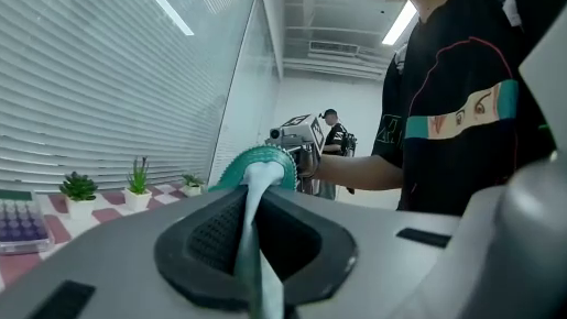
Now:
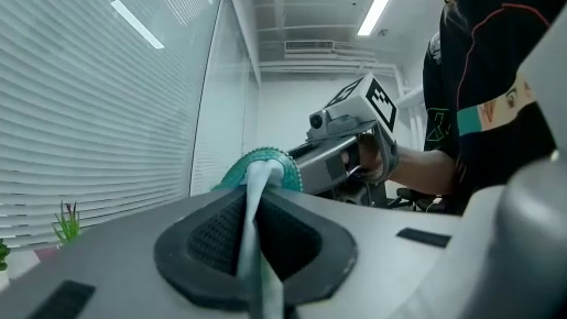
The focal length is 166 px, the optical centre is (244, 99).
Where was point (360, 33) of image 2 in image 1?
[384, 42]
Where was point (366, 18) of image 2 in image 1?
[392, 27]
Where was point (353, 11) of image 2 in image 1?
[381, 19]
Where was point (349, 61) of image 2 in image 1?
[371, 67]
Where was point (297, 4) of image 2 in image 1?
[326, 6]
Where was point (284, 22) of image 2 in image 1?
[311, 22]
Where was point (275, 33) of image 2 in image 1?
[302, 32]
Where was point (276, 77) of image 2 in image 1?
[298, 74]
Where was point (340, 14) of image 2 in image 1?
[367, 21]
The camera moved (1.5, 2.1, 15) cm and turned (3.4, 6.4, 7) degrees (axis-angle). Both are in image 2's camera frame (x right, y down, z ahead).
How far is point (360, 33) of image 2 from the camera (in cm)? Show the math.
Match in image 1: (384, 42)
Lens distortion: too large to triangulate
Depth by eye: about 213.2 cm
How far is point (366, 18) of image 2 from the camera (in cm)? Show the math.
Match in image 1: (392, 27)
Lens distortion: too large to triangulate
Depth by eye: about 181.8 cm
